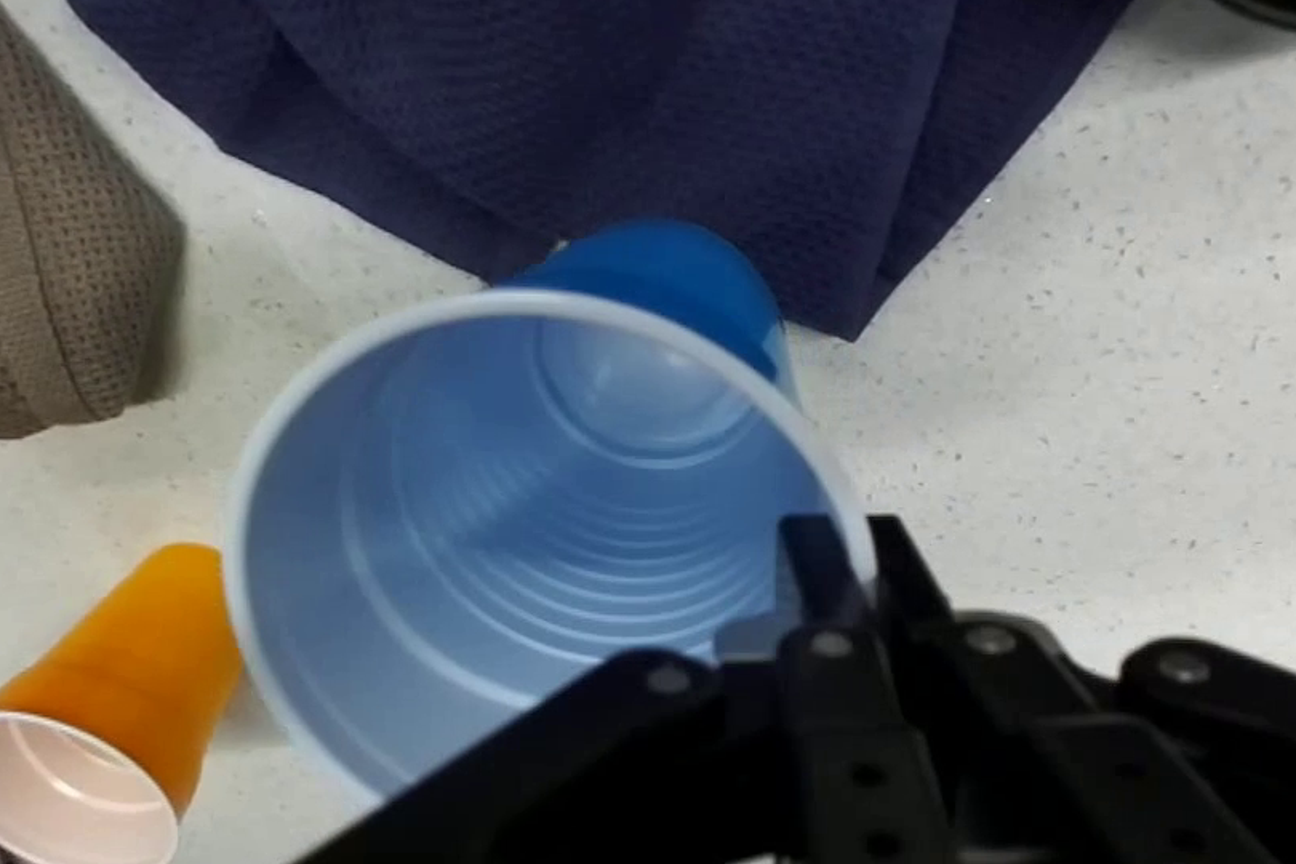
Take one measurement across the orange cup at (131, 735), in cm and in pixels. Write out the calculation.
Physical span ≈ 7.8 cm
Edge pixels: (56, 645), (188, 802)
Apparent span = sqrt((188 - 56)^2 + (802 - 645)^2) = 205 px
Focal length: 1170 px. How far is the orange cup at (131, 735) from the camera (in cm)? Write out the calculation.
Depth = focal length * physical span / apparent span = 1170 * 7.8 / 205 = 44.5 cm
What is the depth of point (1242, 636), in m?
0.450
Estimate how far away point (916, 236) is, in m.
0.362
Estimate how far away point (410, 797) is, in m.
0.104
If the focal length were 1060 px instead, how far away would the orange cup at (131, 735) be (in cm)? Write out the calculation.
Depth = focal length * physical span / apparent span = 1060 * 7.8 / 205 = 40.3 cm
